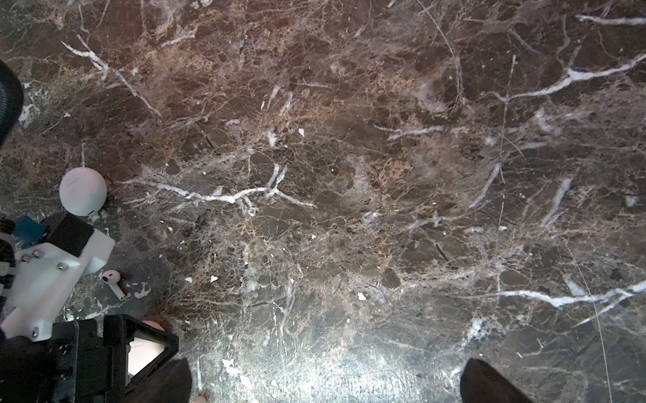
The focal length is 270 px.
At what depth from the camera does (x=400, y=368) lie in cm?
23.2

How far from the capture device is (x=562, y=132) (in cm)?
22.9

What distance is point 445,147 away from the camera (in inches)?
9.65

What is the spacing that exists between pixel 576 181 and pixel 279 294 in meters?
0.269

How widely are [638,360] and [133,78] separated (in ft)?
1.730

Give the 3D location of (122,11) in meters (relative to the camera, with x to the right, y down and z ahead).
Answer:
(-0.230, -0.205, 0.330)

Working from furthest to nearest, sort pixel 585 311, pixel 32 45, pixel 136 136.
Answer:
1. pixel 32 45
2. pixel 136 136
3. pixel 585 311

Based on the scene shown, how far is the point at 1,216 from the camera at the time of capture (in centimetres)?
33.4

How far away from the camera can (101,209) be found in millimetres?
309

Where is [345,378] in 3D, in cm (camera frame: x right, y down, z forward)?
(2.1, 15.1, 24.0)

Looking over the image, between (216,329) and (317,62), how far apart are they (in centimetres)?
26.9

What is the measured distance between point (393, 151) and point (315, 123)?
0.080 m

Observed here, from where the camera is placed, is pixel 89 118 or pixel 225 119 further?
pixel 89 118

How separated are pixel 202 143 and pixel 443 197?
244 mm

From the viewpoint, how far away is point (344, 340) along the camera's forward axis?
244mm

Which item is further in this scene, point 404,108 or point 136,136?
point 136,136

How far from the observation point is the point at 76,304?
304 millimetres

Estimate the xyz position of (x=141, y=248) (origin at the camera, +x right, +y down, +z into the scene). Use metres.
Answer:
(-0.196, 0.048, 0.294)

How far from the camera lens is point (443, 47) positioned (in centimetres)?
25.5

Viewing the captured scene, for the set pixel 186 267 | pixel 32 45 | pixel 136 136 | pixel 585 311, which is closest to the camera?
pixel 585 311

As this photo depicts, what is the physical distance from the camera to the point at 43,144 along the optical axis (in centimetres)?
33.5

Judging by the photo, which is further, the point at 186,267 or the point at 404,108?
the point at 186,267

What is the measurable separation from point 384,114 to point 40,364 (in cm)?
31.3
